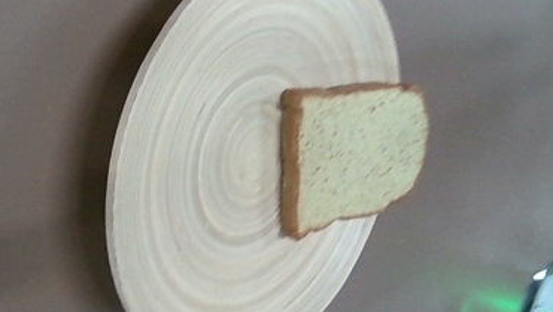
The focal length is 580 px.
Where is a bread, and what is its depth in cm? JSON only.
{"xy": [352, 139], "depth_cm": 45.0}
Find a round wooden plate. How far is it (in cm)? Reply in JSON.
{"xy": [219, 290], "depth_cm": 40.6}
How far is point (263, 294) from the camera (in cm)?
44.0
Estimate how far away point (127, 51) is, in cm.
34.2
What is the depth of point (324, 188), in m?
0.446
